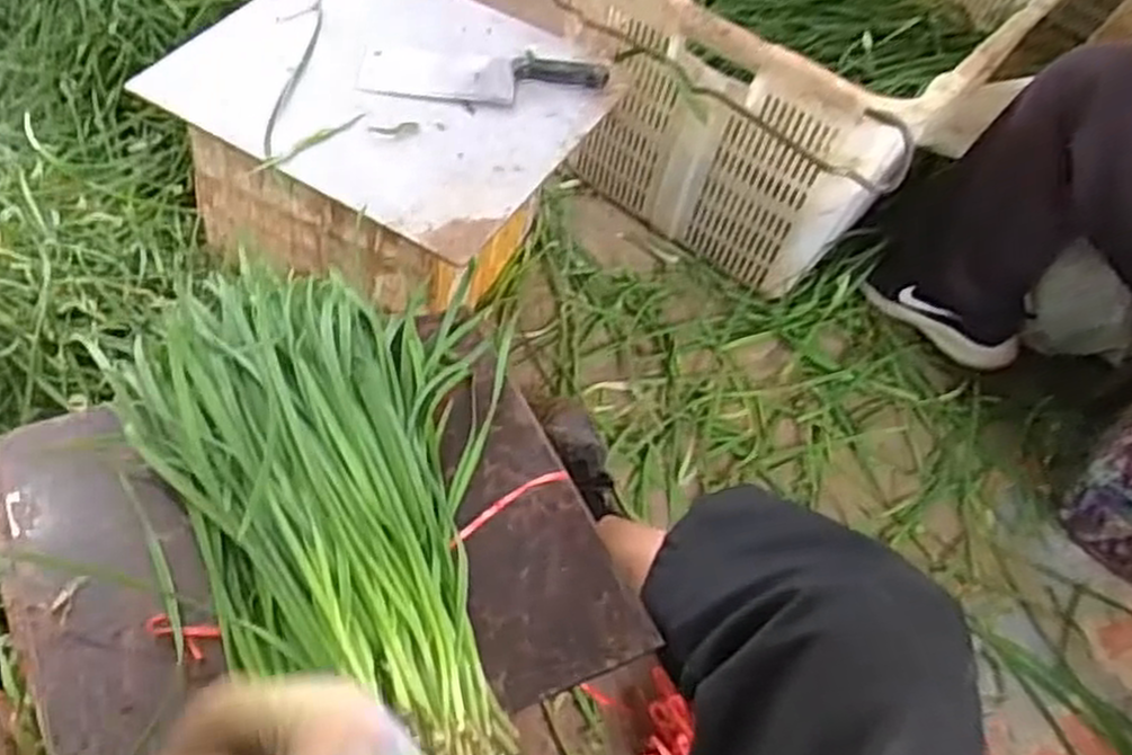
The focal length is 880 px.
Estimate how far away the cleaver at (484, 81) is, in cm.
102.2
